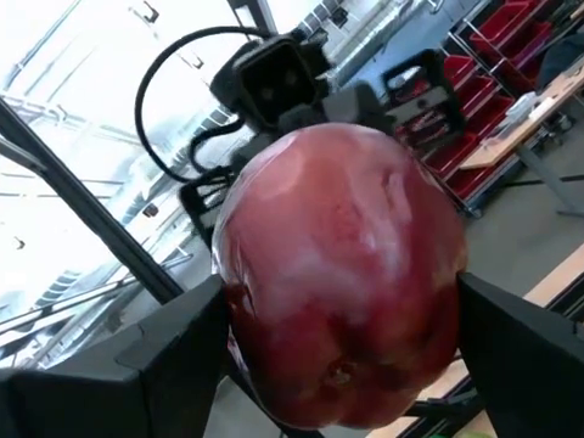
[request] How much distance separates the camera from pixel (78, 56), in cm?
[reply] 270.2 cm
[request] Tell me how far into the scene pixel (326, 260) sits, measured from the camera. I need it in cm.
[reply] 8.2 cm
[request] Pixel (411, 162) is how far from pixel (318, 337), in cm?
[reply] 4.8 cm
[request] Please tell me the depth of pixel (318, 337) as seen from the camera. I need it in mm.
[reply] 83 mm
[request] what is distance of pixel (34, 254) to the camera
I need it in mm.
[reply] 3639 mm
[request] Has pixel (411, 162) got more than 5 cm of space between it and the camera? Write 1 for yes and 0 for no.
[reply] 1
